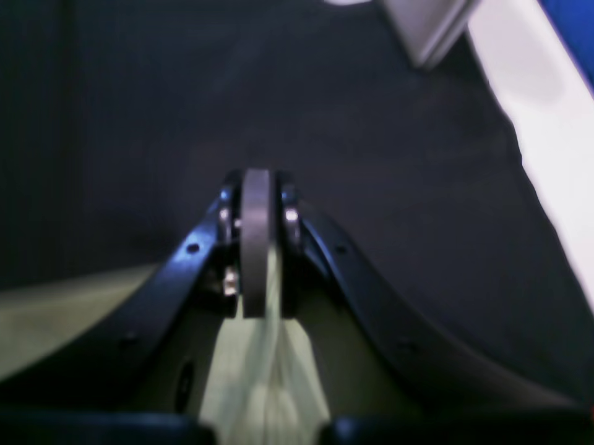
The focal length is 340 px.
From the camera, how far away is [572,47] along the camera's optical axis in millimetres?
404

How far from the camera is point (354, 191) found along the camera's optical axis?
0.959 feet

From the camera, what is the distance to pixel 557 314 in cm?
28.9

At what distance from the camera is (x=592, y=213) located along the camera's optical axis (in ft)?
1.093

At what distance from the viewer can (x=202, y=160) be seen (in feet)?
0.891

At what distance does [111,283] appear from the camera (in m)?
0.227

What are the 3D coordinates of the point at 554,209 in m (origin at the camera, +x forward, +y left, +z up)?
(0.327, -0.230, 0.012)

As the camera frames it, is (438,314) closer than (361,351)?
No

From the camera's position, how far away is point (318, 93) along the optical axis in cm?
31.7

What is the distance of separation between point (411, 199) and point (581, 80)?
0.264m

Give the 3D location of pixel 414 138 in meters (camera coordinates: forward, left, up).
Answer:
(0.322, -0.106, 0.077)

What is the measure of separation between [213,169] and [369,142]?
0.462ft

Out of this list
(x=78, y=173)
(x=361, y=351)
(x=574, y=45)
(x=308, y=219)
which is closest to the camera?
(x=361, y=351)

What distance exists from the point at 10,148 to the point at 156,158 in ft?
0.360

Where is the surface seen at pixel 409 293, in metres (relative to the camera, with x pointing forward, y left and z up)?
(0.271, -0.086, -0.055)

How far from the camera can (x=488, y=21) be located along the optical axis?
391 millimetres

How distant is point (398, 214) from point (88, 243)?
0.244m

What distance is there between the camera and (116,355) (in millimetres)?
51

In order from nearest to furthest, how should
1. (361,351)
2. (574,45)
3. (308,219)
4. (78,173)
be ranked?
(361,351), (308,219), (78,173), (574,45)

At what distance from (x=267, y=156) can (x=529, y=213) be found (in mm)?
238

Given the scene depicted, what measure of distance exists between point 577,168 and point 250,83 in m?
0.322

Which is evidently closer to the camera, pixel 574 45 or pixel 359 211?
pixel 359 211

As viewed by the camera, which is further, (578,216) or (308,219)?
(578,216)
